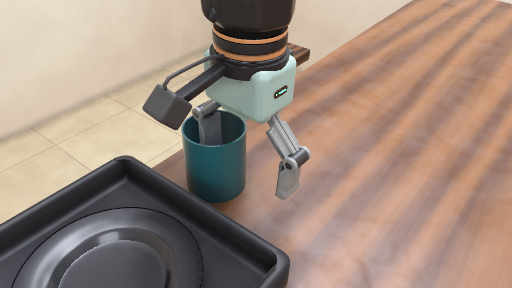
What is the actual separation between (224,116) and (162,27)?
193.9 cm

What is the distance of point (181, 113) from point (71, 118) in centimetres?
182.2

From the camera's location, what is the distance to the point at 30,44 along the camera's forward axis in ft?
5.56

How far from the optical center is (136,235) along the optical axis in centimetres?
38.9

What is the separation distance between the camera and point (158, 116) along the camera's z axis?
0.942 ft

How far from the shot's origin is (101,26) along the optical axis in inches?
75.87

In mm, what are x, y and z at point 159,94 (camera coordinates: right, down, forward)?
(-71, -36, 293)

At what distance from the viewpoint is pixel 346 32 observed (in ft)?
6.78

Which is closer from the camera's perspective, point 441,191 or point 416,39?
point 441,191

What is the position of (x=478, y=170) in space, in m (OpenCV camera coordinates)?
(0.284, 0.034, 0.508)

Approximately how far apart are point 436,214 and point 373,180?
3.13 inches

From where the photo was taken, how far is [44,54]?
5.771 ft

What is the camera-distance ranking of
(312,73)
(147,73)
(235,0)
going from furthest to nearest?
(147,73) → (312,73) → (235,0)

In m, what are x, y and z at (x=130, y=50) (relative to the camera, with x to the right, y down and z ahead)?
(-0.667, -0.497, 2.118)

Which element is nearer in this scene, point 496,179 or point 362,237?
point 362,237

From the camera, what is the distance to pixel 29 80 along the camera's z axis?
1751 millimetres

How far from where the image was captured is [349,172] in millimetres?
498

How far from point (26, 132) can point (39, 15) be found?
1.725ft

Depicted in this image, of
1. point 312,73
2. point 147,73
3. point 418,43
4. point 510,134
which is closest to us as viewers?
point 510,134

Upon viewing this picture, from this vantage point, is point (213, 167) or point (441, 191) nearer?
point (213, 167)

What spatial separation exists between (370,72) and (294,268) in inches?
17.74

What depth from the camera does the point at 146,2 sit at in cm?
208.0

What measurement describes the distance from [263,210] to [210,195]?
0.201 ft
